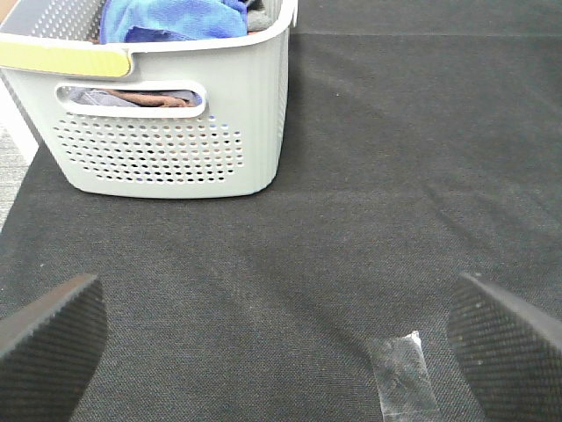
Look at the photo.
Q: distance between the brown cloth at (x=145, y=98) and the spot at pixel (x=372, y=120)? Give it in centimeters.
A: Around 28.5 centimetres.
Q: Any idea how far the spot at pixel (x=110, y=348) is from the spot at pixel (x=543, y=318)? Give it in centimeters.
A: My estimate is 34.8 centimetres.
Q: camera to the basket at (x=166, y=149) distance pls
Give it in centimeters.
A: The basket at (x=166, y=149) sits about 39.9 centimetres away.
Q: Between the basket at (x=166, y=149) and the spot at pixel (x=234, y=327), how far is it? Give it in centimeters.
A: Close to 17.1 centimetres.
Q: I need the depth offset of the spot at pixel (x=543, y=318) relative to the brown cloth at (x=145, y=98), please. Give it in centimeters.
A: Something like -30.7 centimetres.
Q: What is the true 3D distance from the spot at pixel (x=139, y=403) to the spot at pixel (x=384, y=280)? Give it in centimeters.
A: About 22.9 centimetres, straight-line.
